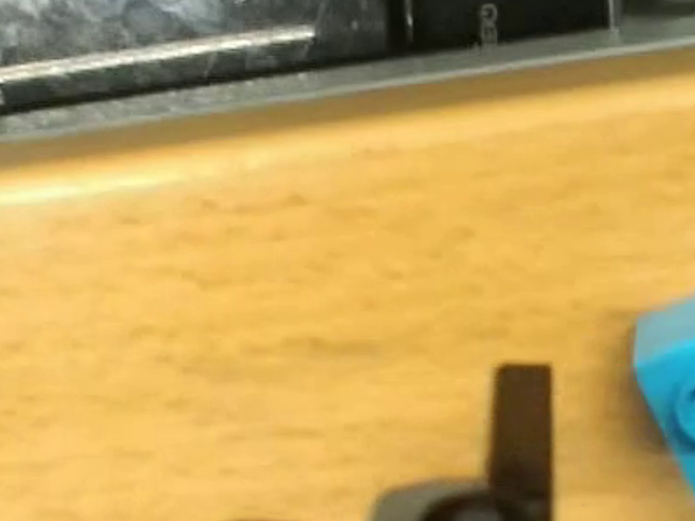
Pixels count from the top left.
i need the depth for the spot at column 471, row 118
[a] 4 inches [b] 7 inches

b

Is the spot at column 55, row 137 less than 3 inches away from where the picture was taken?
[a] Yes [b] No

b

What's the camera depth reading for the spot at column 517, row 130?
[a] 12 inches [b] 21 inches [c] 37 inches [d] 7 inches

d

